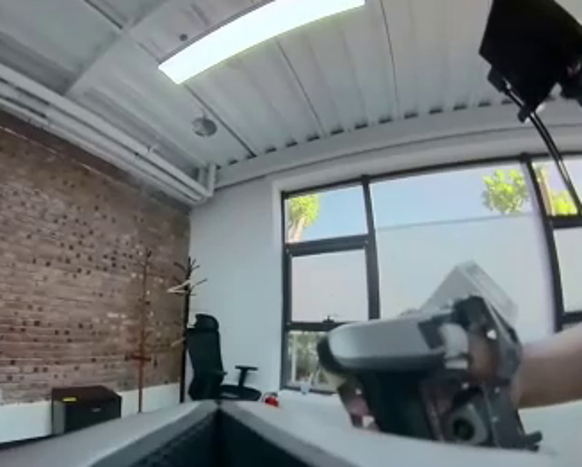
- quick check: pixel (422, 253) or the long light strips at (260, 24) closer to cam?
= long light strips at (260, 24)
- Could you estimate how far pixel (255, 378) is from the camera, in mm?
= 2360
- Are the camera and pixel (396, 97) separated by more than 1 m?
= yes
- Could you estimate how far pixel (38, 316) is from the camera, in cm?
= 127.4
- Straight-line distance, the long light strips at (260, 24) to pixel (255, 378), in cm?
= 273.3
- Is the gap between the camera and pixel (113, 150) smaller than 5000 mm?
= yes
